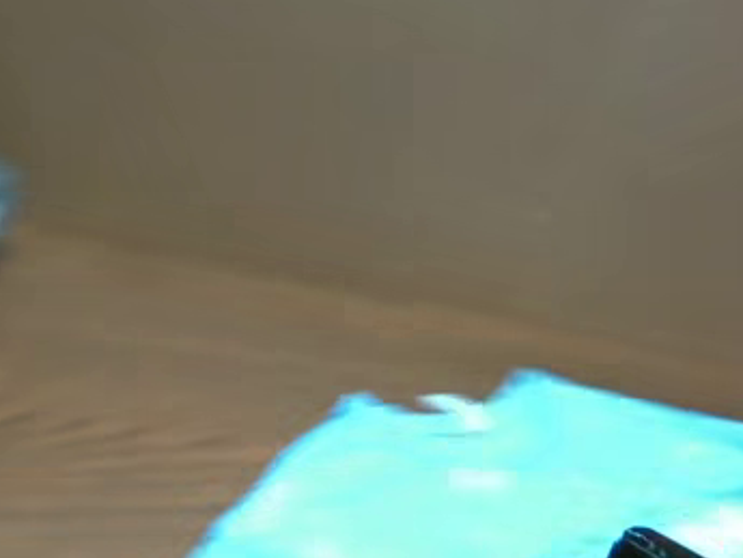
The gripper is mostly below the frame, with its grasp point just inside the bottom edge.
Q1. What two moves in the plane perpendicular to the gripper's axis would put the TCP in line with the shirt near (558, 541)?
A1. Right 6.5 inches, then down 9.2 inches

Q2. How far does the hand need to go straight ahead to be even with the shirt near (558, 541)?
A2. Around 9.3 inches

